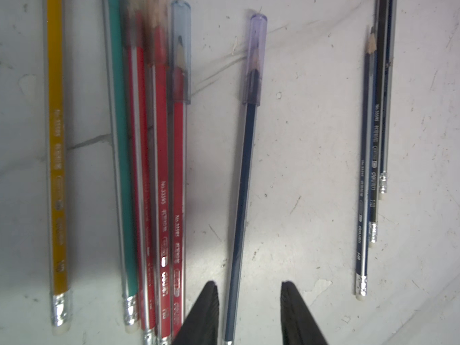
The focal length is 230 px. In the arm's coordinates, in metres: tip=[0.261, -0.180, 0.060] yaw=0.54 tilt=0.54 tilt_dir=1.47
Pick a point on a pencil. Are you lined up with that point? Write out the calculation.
Pencil: at (52, 6)
Where the gripper would land: (227, 250)
Error right in the picture: about -0.078 m
Error up in the picture: about 0.115 m
Picture right, in the arm's axes = (cos(yaw), sin(yaw)) = (cos(0.54), sin(0.54)) = (0.858, 0.514)
Picture up, in the arm's axes = (-sin(yaw), cos(yaw)) = (-0.514, 0.858)
Move = error right * picture right + error up * picture up = -0.078 * (0.858, 0.514) + 0.115 * (-0.514, 0.858) = (-0.126, 0.059) m
Goal = tip + move = (0.261, -0.180) + (-0.126, 0.059) = (0.135, -0.121) m
Distance to move = sqrt((-0.126)^2 + 0.059^2) = 0.139 m
Lined up (within 0.02 m)? 0.139 >= 0.02, so no
